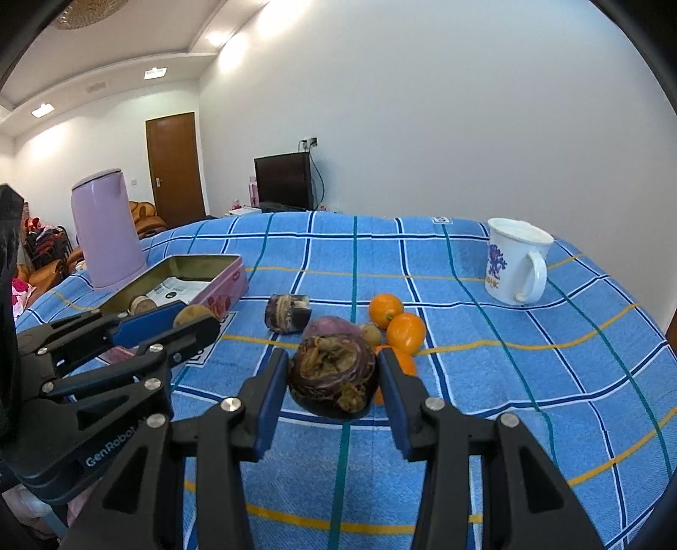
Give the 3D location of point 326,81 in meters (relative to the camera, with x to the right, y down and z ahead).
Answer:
(-0.030, -1.476, 1.403)

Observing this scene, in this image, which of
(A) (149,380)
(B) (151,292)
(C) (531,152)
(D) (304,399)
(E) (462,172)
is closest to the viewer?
(A) (149,380)

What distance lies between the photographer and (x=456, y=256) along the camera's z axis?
376 mm

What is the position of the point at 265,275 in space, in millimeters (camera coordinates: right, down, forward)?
(-99, -22, 379)

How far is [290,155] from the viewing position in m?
1.78

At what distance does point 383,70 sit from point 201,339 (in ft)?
5.48

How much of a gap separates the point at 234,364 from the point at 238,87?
3.28 metres

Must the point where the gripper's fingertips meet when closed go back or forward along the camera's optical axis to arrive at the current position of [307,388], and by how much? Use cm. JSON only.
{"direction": "back", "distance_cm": 2.5}

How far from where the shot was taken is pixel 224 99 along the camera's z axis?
2495 mm

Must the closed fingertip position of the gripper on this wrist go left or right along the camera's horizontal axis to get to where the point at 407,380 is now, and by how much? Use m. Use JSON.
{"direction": "right", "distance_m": 0.028}

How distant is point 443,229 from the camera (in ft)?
1.30

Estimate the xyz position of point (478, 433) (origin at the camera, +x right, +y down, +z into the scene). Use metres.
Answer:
(0.046, 0.045, 0.063)

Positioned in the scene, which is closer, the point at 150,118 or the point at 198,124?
the point at 150,118

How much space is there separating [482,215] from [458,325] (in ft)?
3.67

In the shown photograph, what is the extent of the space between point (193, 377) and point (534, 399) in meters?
0.30

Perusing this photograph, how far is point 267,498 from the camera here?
0.370ft

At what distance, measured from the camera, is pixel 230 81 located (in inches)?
89.01

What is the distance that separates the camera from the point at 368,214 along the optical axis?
5.381 feet

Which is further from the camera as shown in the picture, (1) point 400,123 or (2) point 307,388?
(1) point 400,123

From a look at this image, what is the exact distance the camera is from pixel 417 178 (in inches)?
50.53

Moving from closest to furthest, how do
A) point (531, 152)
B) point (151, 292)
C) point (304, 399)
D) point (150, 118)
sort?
1. point (304, 399)
2. point (151, 292)
3. point (531, 152)
4. point (150, 118)

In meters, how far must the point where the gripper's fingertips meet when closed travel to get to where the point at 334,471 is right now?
0.07

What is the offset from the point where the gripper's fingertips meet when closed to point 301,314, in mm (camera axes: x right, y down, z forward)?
(-30, -13, 119)

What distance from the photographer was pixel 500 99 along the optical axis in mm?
750

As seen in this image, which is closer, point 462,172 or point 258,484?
point 258,484

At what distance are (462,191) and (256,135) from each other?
6.933 ft

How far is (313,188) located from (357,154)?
47.9cm
